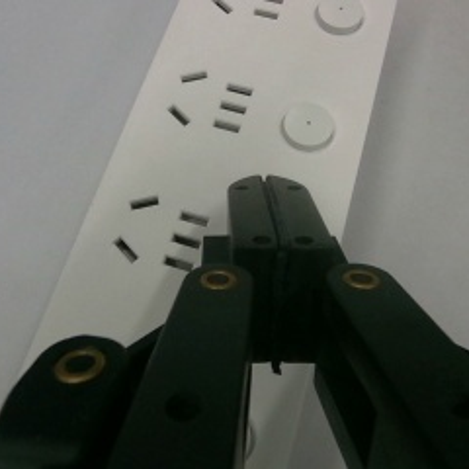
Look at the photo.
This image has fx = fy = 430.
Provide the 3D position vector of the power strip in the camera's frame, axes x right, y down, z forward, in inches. [0.2, -1.5, 4.9]
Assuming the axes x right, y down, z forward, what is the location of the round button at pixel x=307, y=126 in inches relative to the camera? [0.8, -1.2, 4.8]
